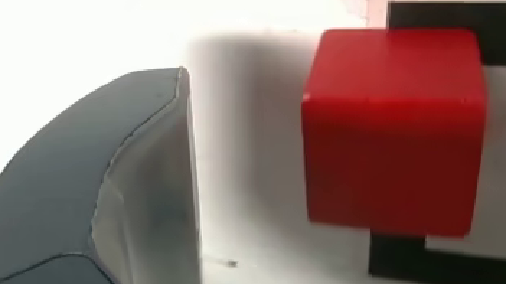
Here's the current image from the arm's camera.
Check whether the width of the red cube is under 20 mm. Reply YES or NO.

NO

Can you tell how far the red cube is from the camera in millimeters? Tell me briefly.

124 mm.

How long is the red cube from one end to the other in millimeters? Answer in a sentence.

It's 54 mm long.

